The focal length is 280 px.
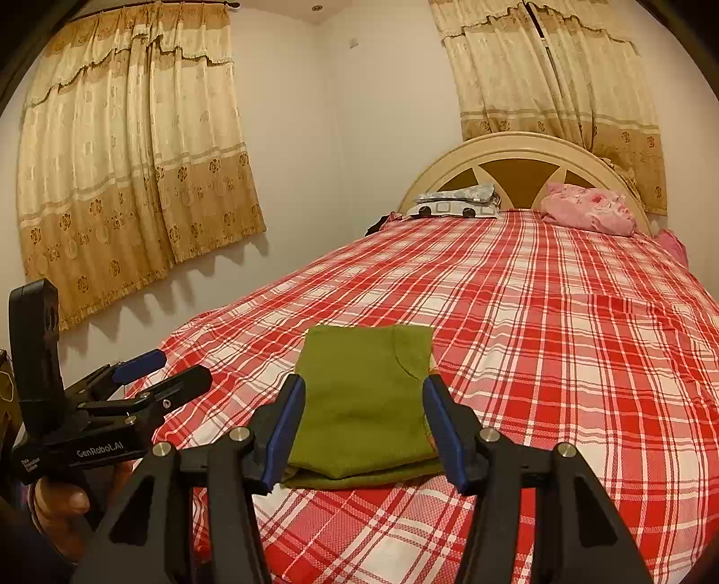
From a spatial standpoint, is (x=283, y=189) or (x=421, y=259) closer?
(x=421, y=259)

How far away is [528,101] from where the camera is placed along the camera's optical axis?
1.188m

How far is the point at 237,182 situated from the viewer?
4.714 ft

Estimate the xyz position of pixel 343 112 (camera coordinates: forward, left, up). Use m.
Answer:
(1.996, 0.170, 1.745)

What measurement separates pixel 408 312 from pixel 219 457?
21.41 inches

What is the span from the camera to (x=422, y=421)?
26.3 cm

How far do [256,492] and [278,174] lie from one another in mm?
2039

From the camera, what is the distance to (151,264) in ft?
3.563

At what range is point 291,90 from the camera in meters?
1.628

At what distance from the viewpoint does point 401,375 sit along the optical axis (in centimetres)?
33.0

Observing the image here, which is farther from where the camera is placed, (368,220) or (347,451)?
(368,220)

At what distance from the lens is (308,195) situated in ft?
6.589

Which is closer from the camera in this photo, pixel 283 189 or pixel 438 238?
pixel 438 238

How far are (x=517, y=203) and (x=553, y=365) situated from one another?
165.2 cm

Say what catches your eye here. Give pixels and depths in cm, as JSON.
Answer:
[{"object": "plaid bed", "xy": [562, 315], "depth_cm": 45.5}]

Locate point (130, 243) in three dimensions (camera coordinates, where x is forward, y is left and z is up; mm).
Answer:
(967, 1138, 325)

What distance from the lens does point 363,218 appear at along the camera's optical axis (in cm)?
235.1

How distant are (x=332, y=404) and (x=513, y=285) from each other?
54.6 cm
